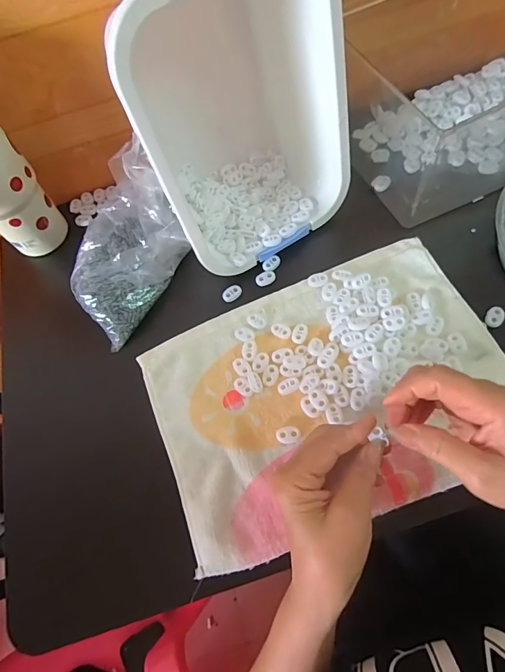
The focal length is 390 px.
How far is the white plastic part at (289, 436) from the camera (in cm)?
36.3
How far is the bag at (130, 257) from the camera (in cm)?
41.2
